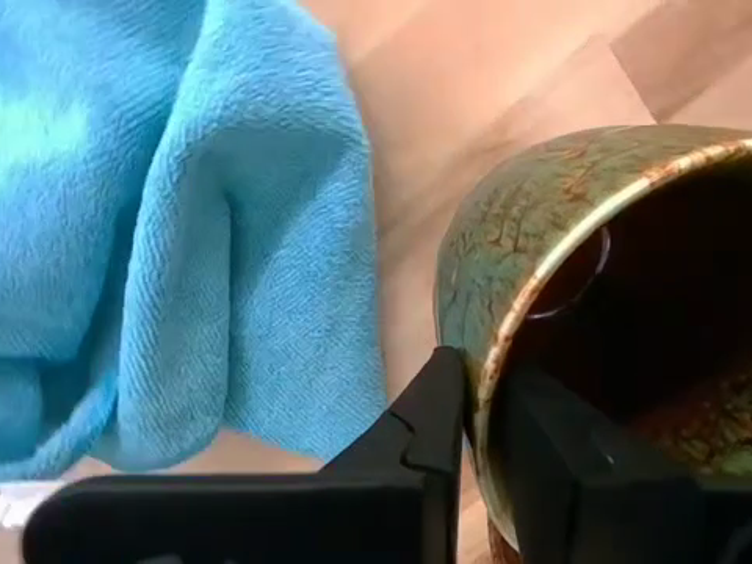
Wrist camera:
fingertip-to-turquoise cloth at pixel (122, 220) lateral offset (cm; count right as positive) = -11.2
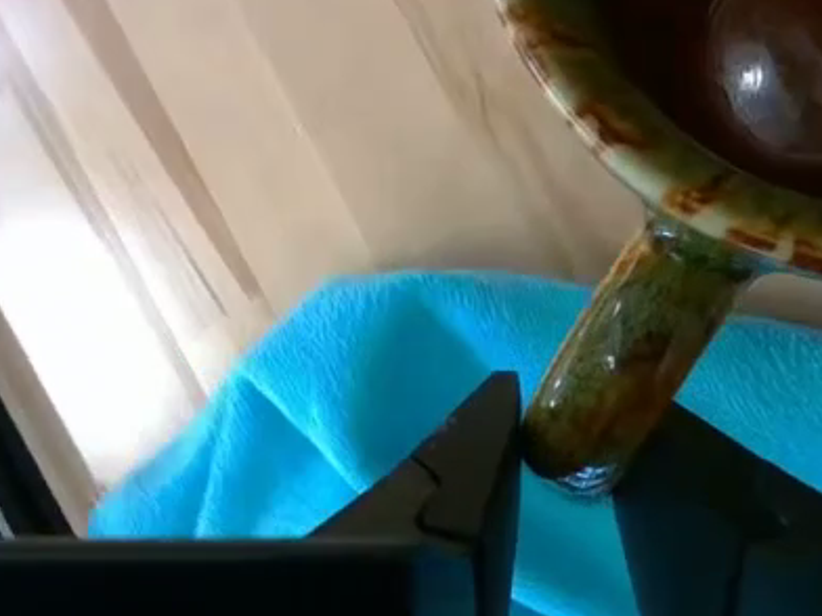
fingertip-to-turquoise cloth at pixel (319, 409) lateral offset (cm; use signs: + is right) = -6.1
